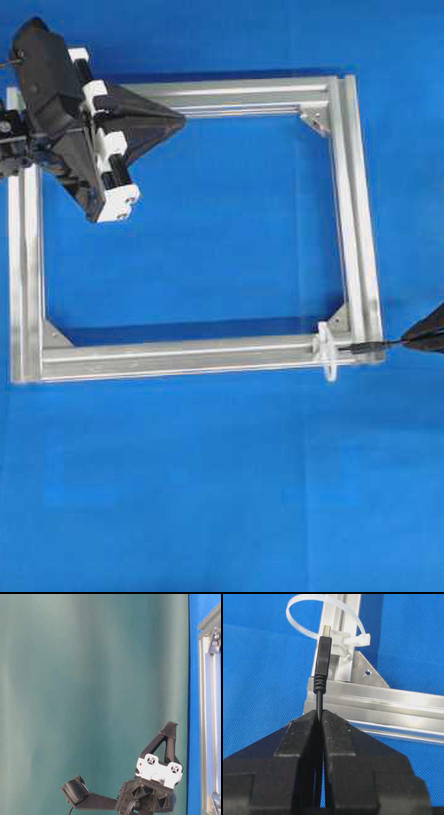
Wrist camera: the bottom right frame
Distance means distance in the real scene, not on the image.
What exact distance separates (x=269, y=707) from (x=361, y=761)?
16.8 cm

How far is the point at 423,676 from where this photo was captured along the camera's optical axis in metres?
0.253

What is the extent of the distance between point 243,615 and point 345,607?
12.2cm

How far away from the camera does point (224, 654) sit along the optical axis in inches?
9.86

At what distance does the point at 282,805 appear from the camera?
2.46 inches

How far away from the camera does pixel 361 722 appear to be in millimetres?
207

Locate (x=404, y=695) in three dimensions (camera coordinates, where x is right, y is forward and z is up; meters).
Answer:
(0.051, 0.217, 0.006)

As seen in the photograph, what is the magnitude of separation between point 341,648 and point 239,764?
158mm

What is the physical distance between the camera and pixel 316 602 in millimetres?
276

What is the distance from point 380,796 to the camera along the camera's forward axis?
0.067 meters

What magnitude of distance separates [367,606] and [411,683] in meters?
0.084

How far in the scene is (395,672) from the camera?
253mm

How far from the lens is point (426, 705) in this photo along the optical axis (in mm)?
216

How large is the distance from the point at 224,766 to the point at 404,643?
8.65 inches

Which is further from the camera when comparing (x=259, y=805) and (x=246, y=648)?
(x=246, y=648)

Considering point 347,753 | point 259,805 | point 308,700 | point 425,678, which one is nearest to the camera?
point 259,805

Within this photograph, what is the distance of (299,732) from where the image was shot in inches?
4.34

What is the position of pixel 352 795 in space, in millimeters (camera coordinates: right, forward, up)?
(4, 67, -20)

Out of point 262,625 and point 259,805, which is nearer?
point 259,805

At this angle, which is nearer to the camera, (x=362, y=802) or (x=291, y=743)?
(x=362, y=802)

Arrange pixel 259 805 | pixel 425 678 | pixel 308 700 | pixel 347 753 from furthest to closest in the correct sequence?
pixel 425 678 > pixel 308 700 > pixel 347 753 > pixel 259 805

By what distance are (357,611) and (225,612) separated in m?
0.120

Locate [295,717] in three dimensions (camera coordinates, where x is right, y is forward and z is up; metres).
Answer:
(-0.030, 0.234, -0.010)
